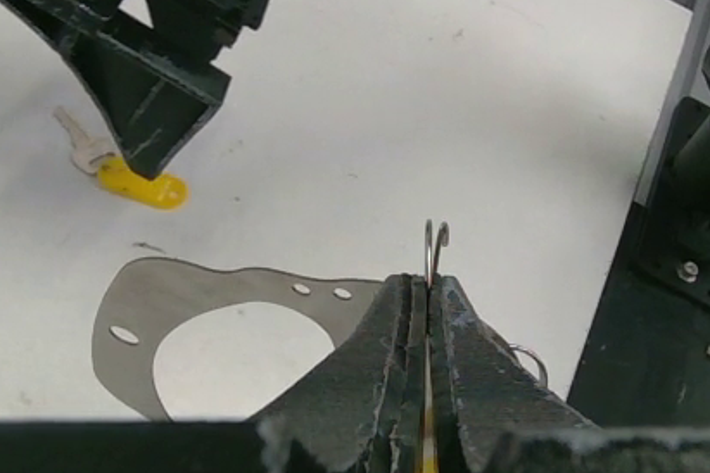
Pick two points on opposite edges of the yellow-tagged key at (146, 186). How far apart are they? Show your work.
Physical span ≈ 5.0 cm
Edges: (97, 168), (185, 200)
Span in pixels = √((185 − 97)² + (200 − 168)²) = 94 px
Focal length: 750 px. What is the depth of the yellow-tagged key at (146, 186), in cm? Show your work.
Depth = focal length × physical span ÷ span in pixels = 750 × 5.0 ÷ 94 = 39.9 cm
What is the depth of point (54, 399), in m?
0.334
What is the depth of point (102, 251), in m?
0.383
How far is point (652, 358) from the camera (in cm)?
44.3
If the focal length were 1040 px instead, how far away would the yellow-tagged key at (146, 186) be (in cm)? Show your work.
Depth = focal length × physical span ÷ span in pixels = 1040 × 5.0 ÷ 94 = 55.3 cm
